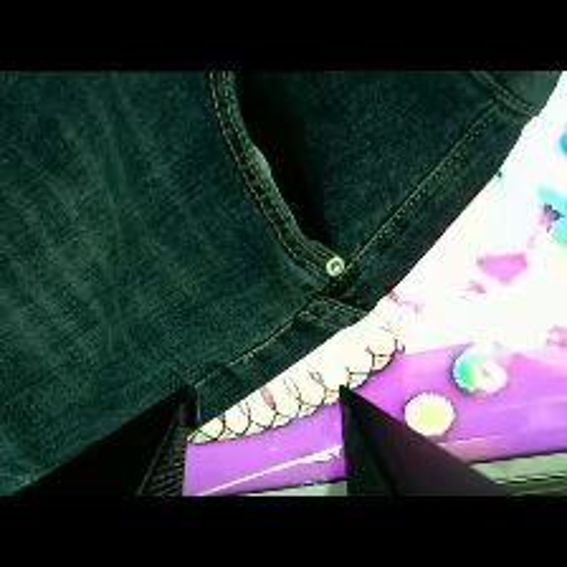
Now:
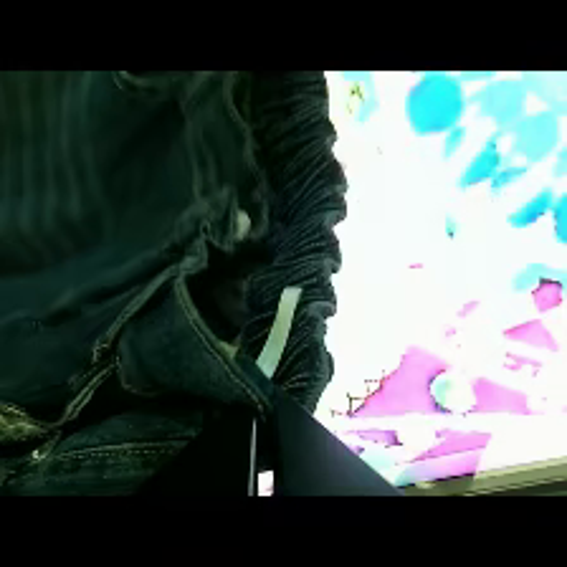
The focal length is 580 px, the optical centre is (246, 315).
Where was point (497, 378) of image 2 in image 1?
[540, 359]
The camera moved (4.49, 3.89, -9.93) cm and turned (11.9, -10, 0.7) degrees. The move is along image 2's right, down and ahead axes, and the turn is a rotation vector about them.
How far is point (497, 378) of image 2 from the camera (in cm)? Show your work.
In image 1: (540, 359)
Lens distortion: small
With the camera's turn undone = (540, 359) rotated by (-11.9, 10, -0.7) degrees = (699, 492)
Shift in x = 699 − 497 = 202 px
Pixels from centre = 699 − 246 = 453 px
Depth = (focal length × move right − pixels from centre × move ahead) ÷ shift = (580 × 4.49 − 453 × (-9.93)) ÷ 202 = (2604.2 − (-4498.29)) ÷ 202 = 7102.49 ÷ 202 = 35.2 cm
